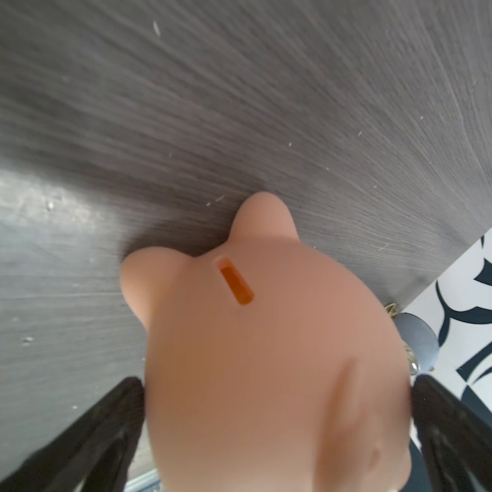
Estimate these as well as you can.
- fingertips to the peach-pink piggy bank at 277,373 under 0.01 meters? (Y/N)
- N
